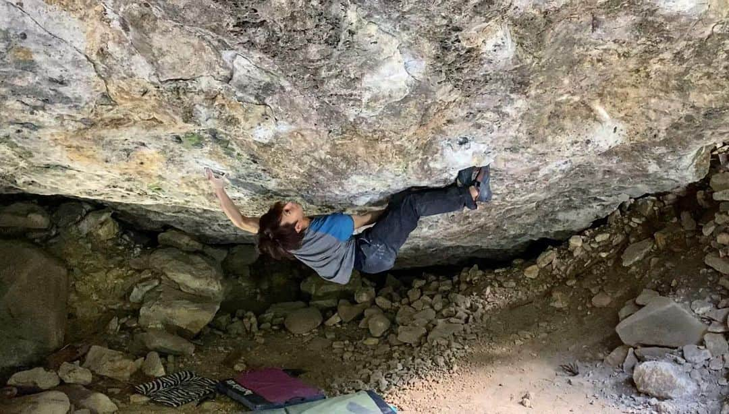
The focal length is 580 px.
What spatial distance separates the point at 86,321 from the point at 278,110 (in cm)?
284

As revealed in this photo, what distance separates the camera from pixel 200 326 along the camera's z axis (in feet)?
14.6

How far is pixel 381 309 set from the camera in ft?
15.8

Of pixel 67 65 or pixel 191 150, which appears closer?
pixel 67 65

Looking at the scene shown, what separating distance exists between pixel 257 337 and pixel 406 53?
2996 mm

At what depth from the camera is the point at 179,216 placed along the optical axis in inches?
178

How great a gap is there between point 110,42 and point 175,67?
26cm

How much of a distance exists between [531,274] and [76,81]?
132 inches

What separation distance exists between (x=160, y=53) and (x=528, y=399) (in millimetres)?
2773

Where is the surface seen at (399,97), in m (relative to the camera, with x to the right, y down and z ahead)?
(0.15, -0.48, 2.53)

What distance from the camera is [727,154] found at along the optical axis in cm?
365

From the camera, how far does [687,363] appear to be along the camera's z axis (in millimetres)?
3289

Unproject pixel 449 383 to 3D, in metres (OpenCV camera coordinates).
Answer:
(0.56, 1.17, 3.83)

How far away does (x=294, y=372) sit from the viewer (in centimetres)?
412

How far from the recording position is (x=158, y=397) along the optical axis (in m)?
3.72

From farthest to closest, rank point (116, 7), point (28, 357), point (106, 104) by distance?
point (28, 357)
point (106, 104)
point (116, 7)

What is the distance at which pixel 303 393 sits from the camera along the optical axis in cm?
378

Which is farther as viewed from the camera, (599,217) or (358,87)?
(599,217)

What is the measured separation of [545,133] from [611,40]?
24.3 inches

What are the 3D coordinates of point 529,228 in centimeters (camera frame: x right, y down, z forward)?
(128, 17, 448)

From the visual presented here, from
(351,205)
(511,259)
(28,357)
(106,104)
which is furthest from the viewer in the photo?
(511,259)

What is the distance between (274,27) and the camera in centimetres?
216

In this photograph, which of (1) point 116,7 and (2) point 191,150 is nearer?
(1) point 116,7
